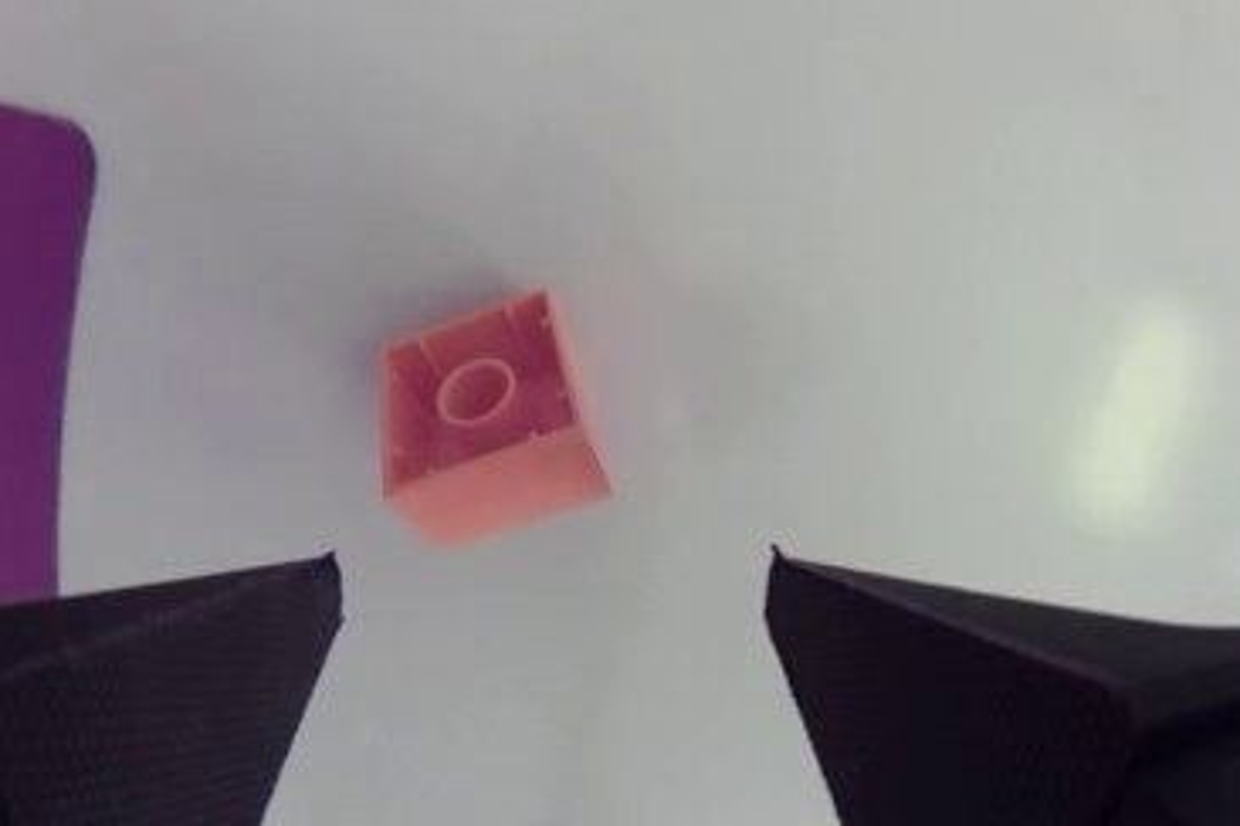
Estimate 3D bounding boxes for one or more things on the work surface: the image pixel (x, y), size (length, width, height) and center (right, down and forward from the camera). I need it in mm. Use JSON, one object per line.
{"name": "pink plastic block", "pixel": [486, 431], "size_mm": [32, 32, 35], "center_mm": [-22, 0, 126]}

